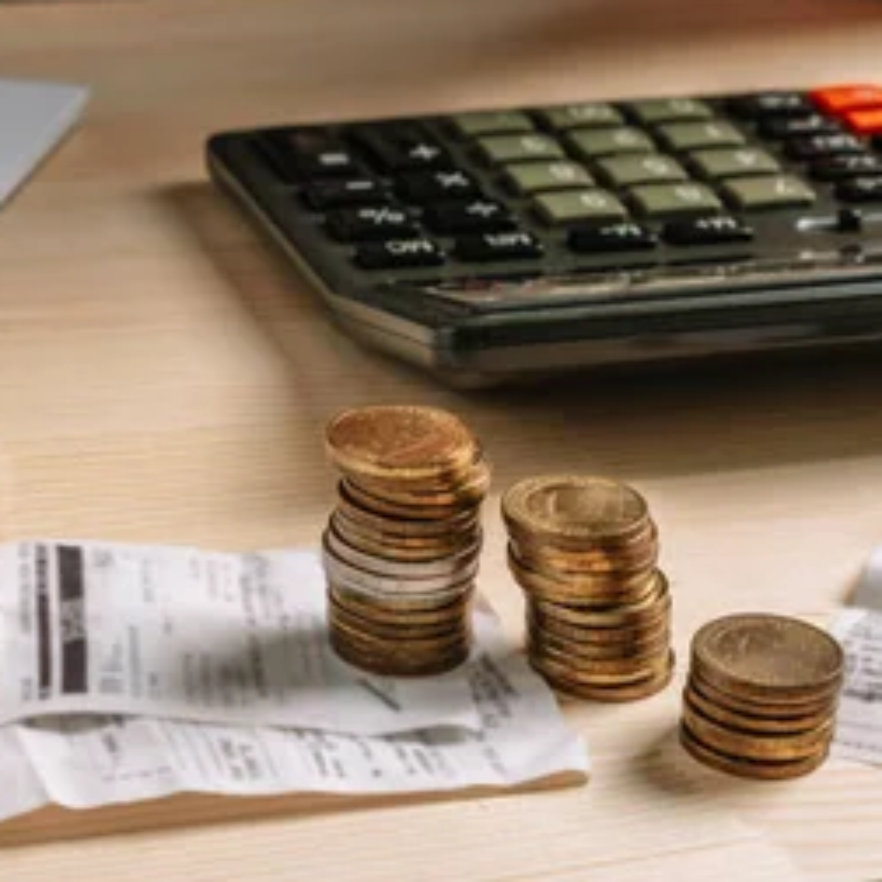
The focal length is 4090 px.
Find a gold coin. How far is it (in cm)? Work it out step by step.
Location: (768, 659)
Edge pixels: (691, 652), (841, 663)
Size in the image = √((841 - 691)² + (663 - 652)²) = 150 px
Real size ≈ 2.3 cm
Distance from the camera = focal length · real size / size in the image = 4090 · 2.3 / 150 = 62.7 cm
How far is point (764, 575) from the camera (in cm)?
65.7
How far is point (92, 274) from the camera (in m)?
0.765
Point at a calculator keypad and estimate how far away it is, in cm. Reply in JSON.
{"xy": [631, 176], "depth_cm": 76.3}
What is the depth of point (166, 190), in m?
0.808
